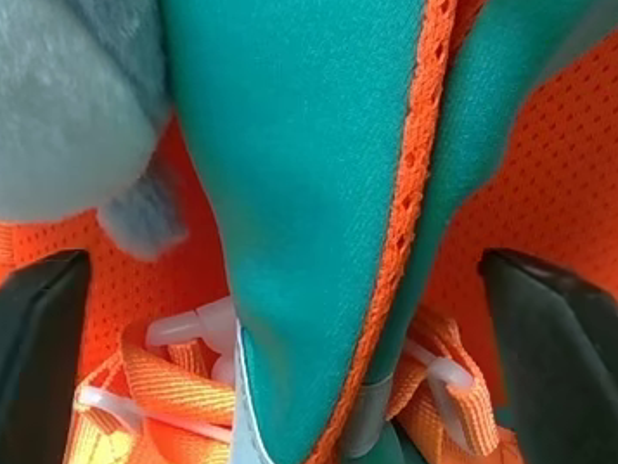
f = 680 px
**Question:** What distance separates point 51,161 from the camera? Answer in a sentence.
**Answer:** The camera sees point 51,161 at a depth of 97 mm.

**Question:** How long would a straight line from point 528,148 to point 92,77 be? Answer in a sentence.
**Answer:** The real-world distance between point 528,148 and point 92,77 is approximately 100 mm.

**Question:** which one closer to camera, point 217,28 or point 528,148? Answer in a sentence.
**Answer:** Of point 528,148 and point 217,28, the one nearer the lens is point 217,28.

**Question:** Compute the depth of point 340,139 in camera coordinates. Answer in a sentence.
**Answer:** Judging by eye, point 340,139 is 90 mm from the camera.

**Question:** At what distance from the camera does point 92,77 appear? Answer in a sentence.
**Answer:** Along the camera's viewing axis, point 92,77 is 93 mm out.

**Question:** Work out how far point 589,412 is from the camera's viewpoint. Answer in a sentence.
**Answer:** Point 589,412 lies at roughly 94 mm from the camera.

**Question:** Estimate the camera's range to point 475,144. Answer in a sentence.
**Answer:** From where the picture was taken, point 475,144 is about 93 mm away.

